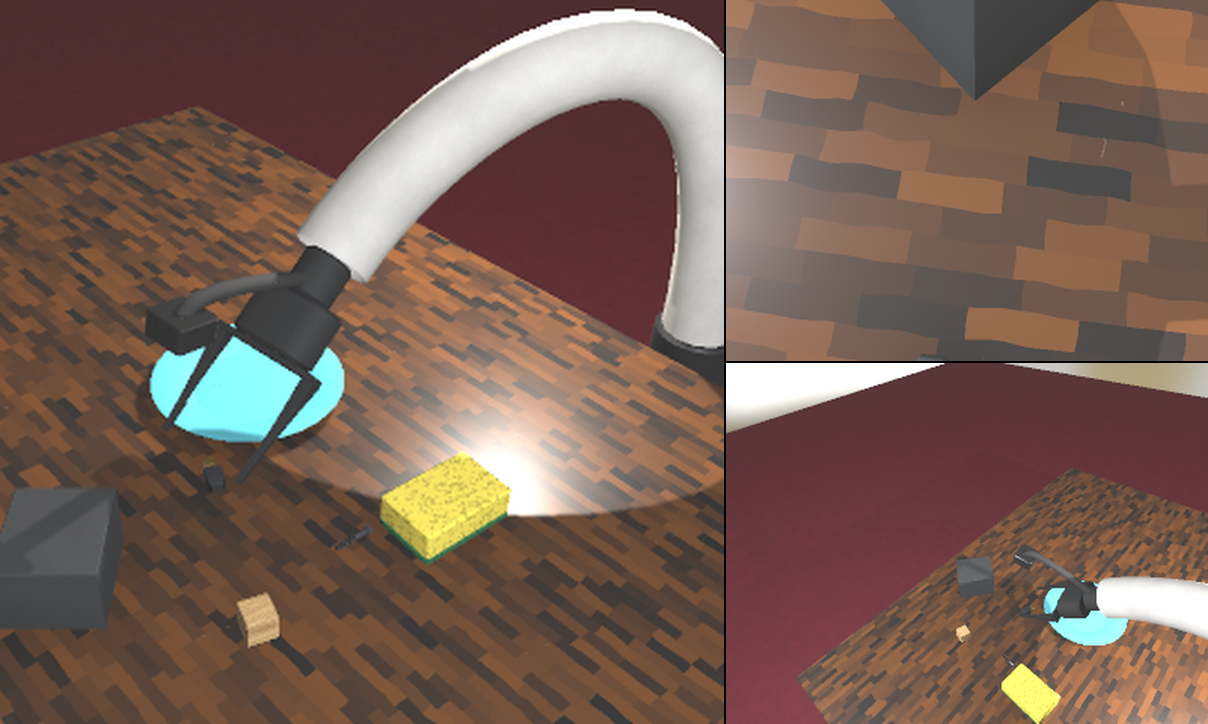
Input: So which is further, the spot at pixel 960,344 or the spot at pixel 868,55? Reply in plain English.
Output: The spot at pixel 868,55, it's more distant.
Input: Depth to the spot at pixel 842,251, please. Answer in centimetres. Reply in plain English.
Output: The camera is 16.1 cm from the spot at pixel 842,251.
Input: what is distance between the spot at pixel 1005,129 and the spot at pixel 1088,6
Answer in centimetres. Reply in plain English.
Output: Around 5.4 cm, point to point.
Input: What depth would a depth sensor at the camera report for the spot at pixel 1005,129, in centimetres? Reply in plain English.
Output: Depth: 17.2 cm.
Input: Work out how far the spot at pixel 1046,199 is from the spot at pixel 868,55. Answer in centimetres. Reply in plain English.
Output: Just about 8.0 cm.
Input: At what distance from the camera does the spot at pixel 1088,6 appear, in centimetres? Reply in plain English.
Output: The depth is 18.1 cm.
